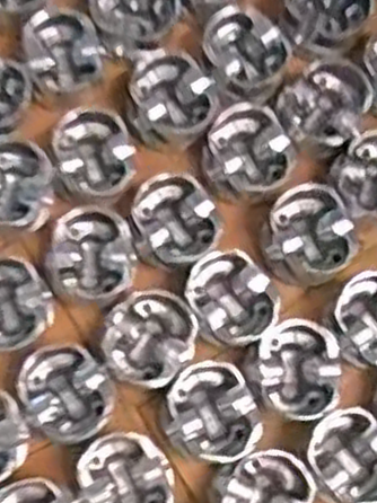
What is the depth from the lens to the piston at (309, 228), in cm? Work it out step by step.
Edges: (309, 182), (309, 286)
Real span across the line of sight ≈ 9.8 cm
Span in the image = 286 - 182 = 104 px
Focal length ≈ 860 px
Depth = focal length × real span / span in the image = 860 × 9.8 / 104 = 81.0 cm
